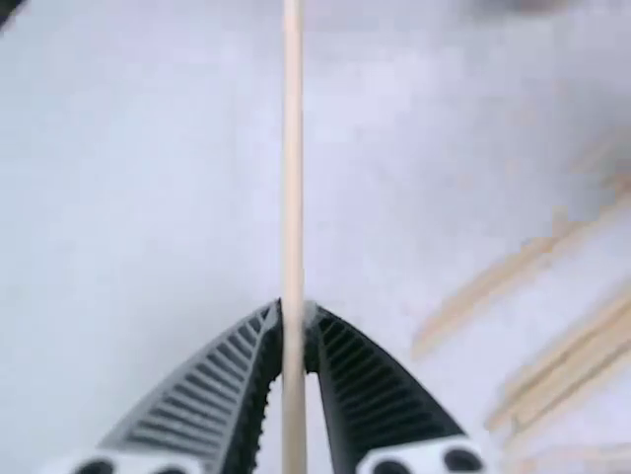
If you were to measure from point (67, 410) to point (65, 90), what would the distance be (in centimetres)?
23.6

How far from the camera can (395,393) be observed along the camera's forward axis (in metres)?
0.091

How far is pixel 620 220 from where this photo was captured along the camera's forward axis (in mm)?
202

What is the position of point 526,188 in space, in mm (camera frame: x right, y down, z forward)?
(103, -24, 218)

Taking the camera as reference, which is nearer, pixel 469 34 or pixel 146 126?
pixel 469 34

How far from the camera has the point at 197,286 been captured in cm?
28.0

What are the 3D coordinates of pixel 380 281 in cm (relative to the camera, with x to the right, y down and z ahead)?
(3.5, 2.4, 23.8)

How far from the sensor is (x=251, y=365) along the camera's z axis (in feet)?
0.323

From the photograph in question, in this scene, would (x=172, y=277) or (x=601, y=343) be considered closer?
(x=601, y=343)

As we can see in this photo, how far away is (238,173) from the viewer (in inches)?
10.95

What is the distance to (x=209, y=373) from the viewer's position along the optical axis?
0.313 ft

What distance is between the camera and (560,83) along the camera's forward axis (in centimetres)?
21.9

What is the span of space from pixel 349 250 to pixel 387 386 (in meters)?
0.155

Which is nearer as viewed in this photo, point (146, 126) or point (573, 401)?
point (573, 401)

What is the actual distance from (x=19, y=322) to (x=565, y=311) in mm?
362

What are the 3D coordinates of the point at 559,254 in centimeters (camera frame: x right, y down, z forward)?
(11.4, 0.8, 20.9)

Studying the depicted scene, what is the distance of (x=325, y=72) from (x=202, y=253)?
13.4cm

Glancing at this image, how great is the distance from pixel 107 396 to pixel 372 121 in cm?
24.5

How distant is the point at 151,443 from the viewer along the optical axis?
7.9 cm

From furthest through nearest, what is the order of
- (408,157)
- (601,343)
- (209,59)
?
(209,59) → (408,157) → (601,343)

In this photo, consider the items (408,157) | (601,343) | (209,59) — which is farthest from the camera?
(209,59)

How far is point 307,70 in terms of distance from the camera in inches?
10.62

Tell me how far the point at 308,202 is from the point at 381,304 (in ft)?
0.235
